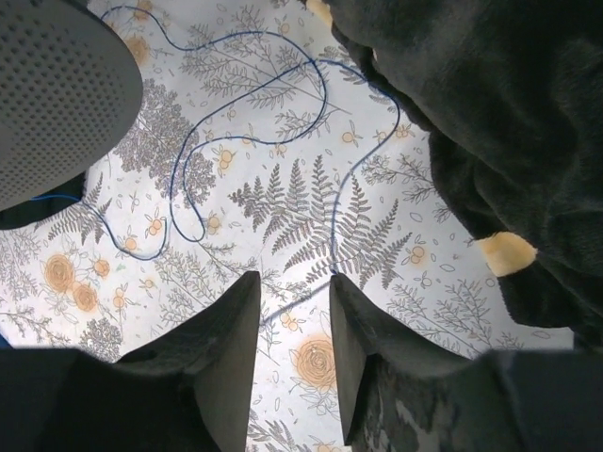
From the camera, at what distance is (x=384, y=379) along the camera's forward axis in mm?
61

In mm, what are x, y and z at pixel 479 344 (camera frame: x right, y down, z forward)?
(134, 89, 307)

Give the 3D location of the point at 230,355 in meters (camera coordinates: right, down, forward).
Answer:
(-0.015, 0.028, 0.088)

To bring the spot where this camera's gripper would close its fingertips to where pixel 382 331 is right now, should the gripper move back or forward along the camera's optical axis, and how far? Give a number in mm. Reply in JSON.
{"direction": "back", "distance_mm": 60}

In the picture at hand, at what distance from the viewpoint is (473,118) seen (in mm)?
207

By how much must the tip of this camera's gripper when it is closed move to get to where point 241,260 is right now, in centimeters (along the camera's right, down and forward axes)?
(-5.1, 1.0, 21.2)

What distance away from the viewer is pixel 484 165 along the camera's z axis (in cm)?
25.9

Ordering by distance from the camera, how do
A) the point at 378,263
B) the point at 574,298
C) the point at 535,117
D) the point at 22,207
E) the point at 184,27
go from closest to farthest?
the point at 535,117 → the point at 574,298 → the point at 378,263 → the point at 184,27 → the point at 22,207

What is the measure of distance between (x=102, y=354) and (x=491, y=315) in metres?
0.368

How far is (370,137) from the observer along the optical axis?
324mm

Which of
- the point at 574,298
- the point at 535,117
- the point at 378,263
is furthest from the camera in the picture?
the point at 378,263

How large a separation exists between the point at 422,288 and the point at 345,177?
0.350 ft

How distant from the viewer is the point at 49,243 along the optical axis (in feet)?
1.397

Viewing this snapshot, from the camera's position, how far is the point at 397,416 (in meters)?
0.053

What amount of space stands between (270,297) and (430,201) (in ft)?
0.508

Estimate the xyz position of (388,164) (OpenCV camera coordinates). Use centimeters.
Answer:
(6.8, -4.8, 32.1)

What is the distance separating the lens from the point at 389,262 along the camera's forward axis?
32.4 centimetres

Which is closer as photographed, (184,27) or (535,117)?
(535,117)

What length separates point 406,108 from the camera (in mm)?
303

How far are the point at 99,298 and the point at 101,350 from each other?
0.177 ft

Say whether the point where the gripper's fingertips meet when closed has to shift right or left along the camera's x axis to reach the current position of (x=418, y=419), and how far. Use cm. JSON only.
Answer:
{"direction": "right", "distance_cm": 1.7}

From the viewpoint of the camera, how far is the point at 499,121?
0.196m

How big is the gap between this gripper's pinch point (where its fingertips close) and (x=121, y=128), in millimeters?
120

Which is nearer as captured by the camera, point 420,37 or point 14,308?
point 420,37

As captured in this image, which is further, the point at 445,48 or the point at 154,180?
the point at 154,180

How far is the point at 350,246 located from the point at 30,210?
32.0 centimetres

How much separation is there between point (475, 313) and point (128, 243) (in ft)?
1.041
